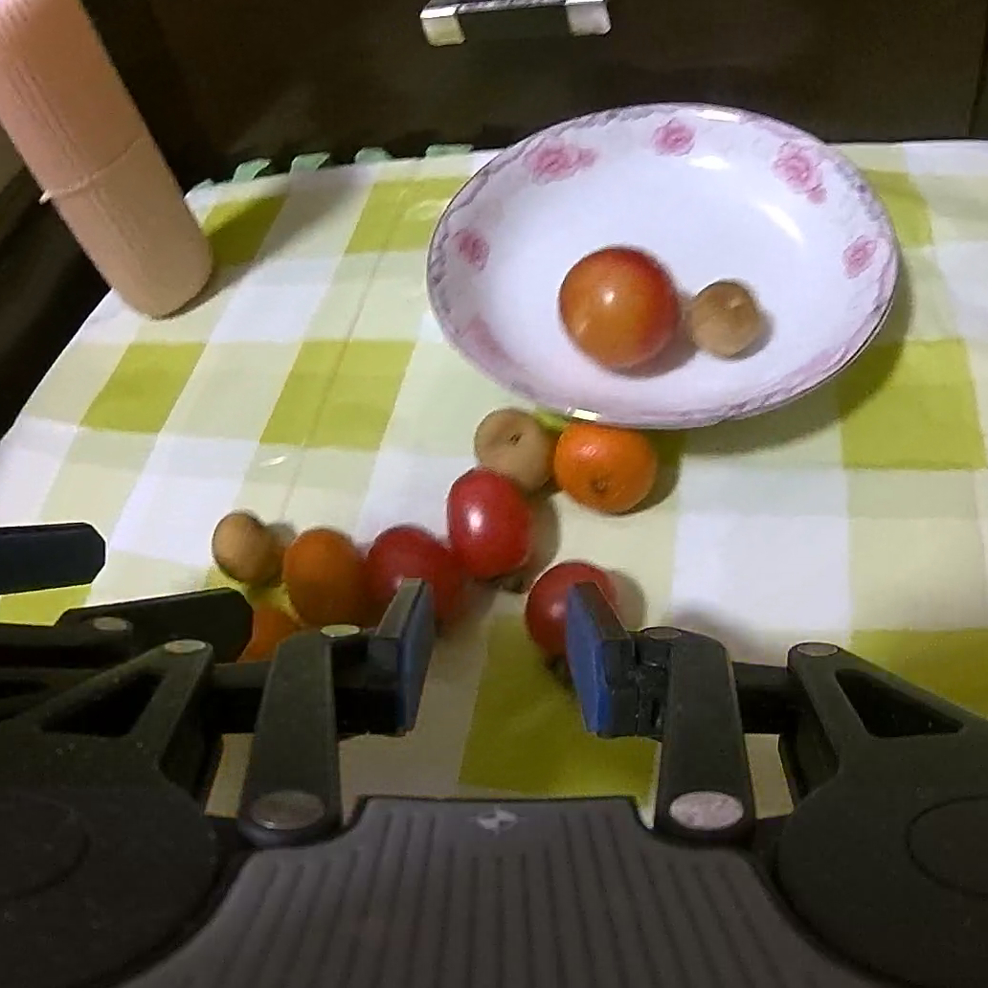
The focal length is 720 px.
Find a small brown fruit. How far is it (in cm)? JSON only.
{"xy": [722, 316], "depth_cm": 24.1}
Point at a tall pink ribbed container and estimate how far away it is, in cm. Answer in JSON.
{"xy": [92, 150], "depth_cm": 26.9}
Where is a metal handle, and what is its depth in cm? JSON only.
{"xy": [517, 11], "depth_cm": 29.3}
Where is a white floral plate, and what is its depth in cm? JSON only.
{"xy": [805, 228], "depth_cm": 27.7}
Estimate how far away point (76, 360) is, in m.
0.350
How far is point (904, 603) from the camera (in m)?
0.194
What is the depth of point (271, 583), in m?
0.249
